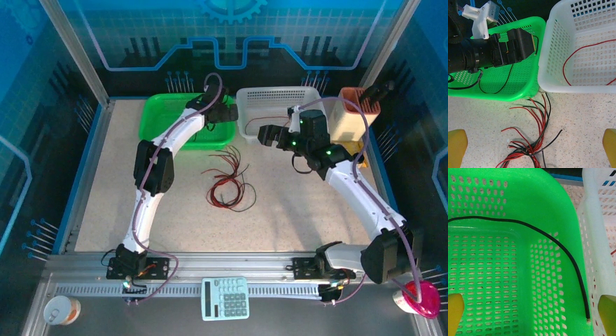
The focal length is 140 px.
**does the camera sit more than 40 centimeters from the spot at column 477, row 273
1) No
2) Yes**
1

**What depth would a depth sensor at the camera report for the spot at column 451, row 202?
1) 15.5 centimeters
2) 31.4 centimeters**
1

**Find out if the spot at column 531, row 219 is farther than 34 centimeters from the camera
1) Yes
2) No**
2

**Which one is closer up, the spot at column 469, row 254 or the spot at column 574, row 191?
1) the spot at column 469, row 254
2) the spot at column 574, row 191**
1

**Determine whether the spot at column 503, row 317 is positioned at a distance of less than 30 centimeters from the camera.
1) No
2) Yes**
2

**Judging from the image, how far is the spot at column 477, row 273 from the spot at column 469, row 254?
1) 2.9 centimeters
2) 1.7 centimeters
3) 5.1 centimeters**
1

